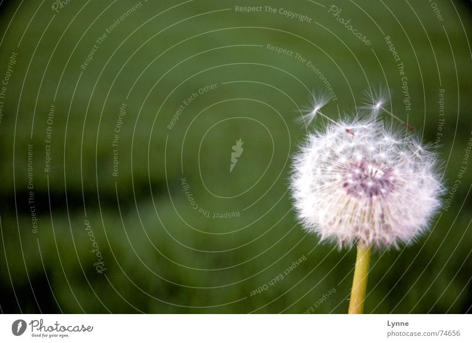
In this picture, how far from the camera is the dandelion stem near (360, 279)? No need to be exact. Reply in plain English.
The distance from the camera to the dandelion stem near (360, 279) is 25 centimeters.

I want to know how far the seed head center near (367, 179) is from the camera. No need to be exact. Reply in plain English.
The seed head center near (367, 179) appears at a camera distance of 25 centimeters.

